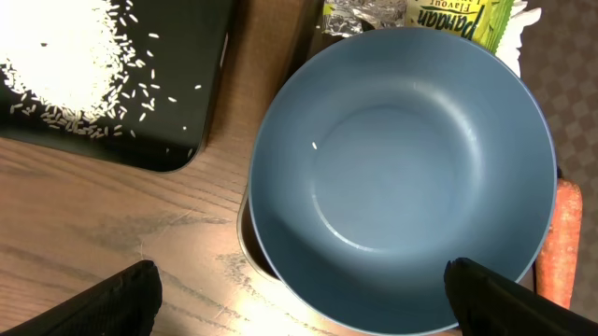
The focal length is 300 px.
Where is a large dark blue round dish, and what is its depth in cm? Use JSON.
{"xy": [404, 173], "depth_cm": 24.2}
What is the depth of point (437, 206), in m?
0.244
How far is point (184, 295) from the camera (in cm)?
24.5
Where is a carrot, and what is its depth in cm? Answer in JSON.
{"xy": [557, 257], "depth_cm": 23.0}
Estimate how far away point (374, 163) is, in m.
0.241
